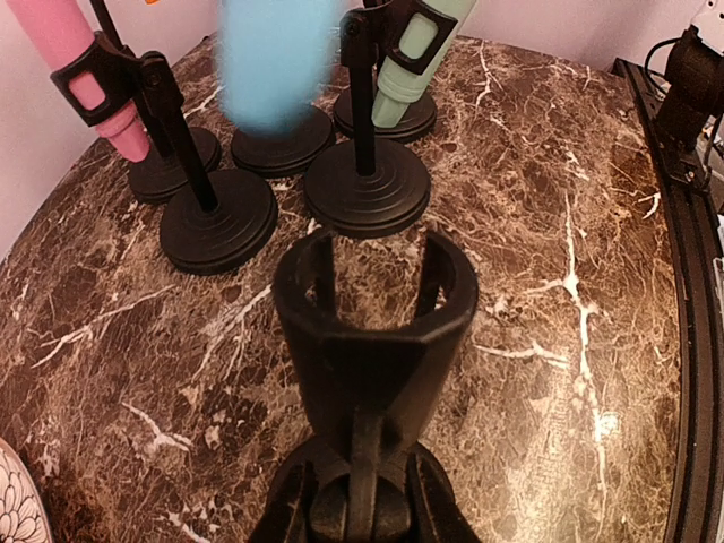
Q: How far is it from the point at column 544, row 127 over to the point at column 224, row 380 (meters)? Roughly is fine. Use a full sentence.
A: The direct distance between the point at column 544, row 127 and the point at column 224, row 380 works out to 0.41 meters.
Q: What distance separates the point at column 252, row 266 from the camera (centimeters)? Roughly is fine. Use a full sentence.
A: The point at column 252, row 266 lies at roughly 31 centimeters from the camera.
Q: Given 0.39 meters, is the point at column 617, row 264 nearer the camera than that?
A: yes
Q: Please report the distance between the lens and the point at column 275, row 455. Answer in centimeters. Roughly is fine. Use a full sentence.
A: Along the camera's viewing axis, the point at column 275, row 455 is 23 centimeters out.
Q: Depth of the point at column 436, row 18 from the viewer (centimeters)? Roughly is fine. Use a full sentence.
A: The range from the camera to the point at column 436, row 18 is 17 centimeters.
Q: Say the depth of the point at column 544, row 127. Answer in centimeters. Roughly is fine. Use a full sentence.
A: The distance from the camera to the point at column 544, row 127 is 38 centimeters.
